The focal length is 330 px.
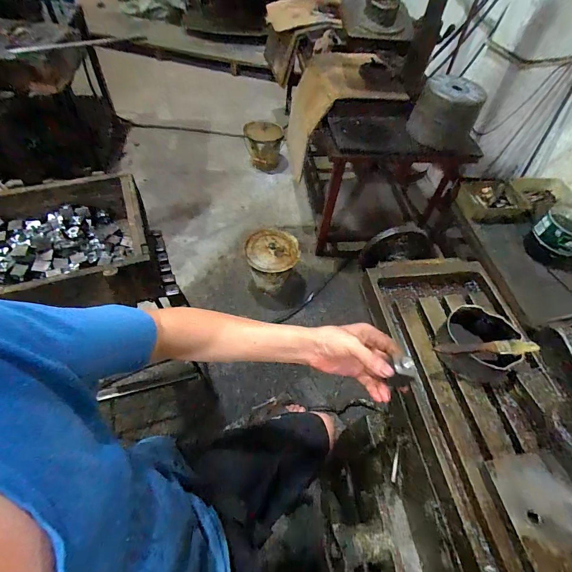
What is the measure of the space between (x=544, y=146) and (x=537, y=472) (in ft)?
6.260

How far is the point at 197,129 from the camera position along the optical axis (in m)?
2.523

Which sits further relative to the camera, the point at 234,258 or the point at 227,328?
the point at 234,258

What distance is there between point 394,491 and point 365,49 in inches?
67.80

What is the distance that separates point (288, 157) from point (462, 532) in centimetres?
236.4

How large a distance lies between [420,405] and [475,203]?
124.4cm

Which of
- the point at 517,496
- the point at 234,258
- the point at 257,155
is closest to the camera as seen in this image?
the point at 517,496

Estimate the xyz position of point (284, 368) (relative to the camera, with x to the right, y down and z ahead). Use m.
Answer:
(-0.007, 0.349, 1.411)

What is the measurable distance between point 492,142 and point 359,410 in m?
1.651

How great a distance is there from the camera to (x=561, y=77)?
1550 mm

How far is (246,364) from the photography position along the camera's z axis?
139.8cm

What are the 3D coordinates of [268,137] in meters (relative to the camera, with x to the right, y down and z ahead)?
(-0.104, -0.889, 1.991)

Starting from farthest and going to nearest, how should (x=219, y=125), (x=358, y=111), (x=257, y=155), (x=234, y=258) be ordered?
(x=219, y=125) → (x=257, y=155) → (x=234, y=258) → (x=358, y=111)

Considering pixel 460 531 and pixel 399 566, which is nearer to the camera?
pixel 460 531

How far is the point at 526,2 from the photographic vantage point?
1.537m

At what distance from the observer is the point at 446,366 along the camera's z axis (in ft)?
1.706

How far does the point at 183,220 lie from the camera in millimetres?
1891

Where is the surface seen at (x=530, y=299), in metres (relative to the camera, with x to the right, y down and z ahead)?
(0.889, 0.047, 1.209)

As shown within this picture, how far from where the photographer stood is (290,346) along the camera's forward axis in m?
0.430

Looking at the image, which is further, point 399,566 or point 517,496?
point 399,566

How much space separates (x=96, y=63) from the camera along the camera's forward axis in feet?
6.448

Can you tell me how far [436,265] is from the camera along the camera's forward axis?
65.6cm

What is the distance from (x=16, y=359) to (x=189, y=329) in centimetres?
20.5
